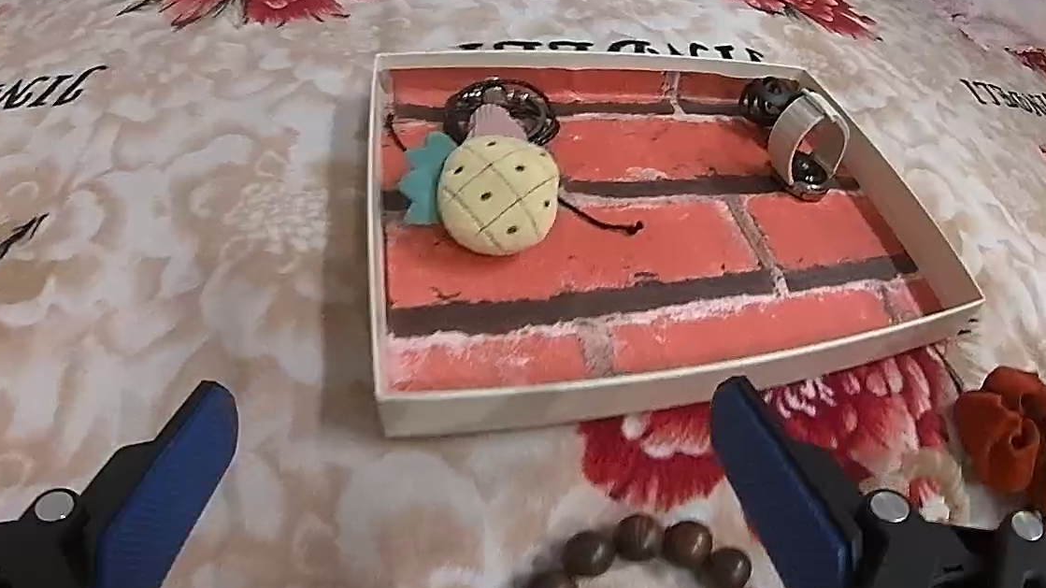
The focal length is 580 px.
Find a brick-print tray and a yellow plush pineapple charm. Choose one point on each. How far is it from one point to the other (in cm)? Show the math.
Brick-print tray: at (737, 276), depth ≈ 27.9 cm
Yellow plush pineapple charm: at (498, 183), depth ≈ 26.1 cm
Difference in the image plane ≈ 13.5 cm
Depth difference = 27.9 - 26.1 = 1.8 cm
Total distance = √(difference in the image plane² + depth difference²) = √(13.5² + 1.8²) = 13.6 cm
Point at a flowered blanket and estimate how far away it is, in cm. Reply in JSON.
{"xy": [83, 196], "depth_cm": 30.2}
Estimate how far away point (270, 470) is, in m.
0.201
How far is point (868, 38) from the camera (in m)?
0.519
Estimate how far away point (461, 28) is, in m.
0.457
